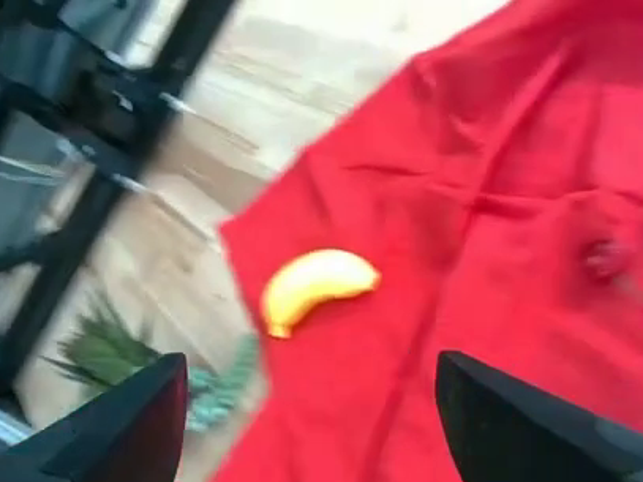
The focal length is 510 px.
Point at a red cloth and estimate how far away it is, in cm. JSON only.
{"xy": [537, 179], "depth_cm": 30.5}
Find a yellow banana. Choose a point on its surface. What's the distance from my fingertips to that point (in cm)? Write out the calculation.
Where the fingertips would meet: pixel (318, 372), depth ≈ 10.9 cm
Yellow banana: pixel (327, 275), depth ≈ 36.7 cm
Forward = object depth − fingertip depth = 36.7 − 10.9 = 25.8 cm
Right of the fingertips ≈ 3.2 cm
Down from the fingertips ≈ -2.6 cm
Distance = √(forward² + right² + down²) = √(25.8² + 3.2² + (-2.6)²) = 26.1 cm
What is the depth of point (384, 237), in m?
0.370
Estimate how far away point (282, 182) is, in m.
0.455
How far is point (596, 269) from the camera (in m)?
0.279
